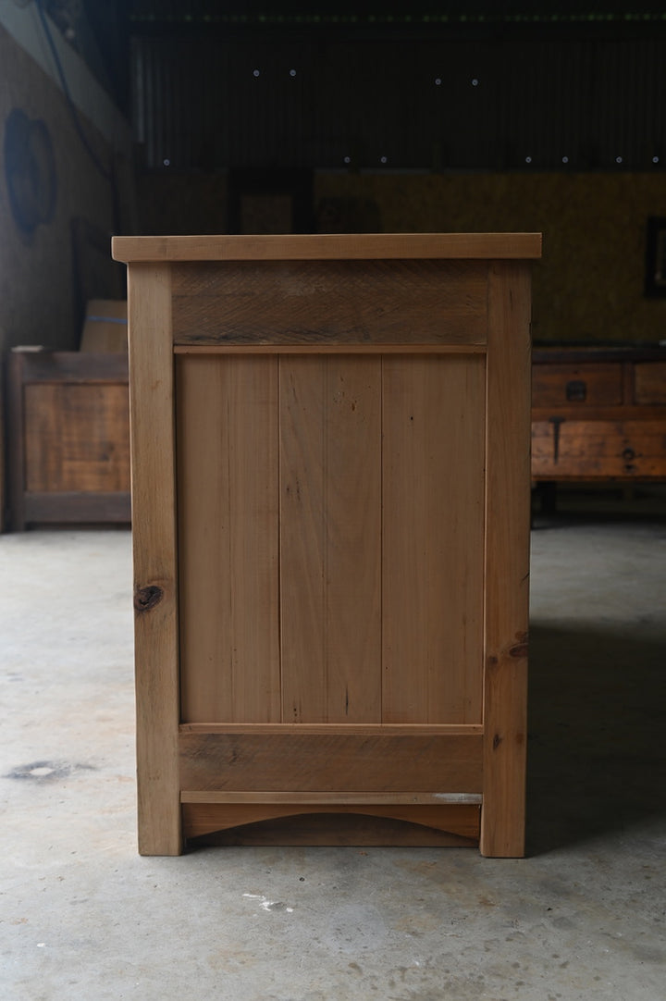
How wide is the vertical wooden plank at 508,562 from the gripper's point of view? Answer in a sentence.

The breadth of the vertical wooden plank at 508,562 is about 0.05 m.

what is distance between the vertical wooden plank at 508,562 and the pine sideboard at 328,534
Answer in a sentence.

The estimated distance from the pine sideboard at 328,534 to the vertical wooden plank at 508,562 is 0.25 m.

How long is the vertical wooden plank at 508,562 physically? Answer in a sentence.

The physical length of the vertical wooden plank at 508,562 comes to roughly 0.81 m.

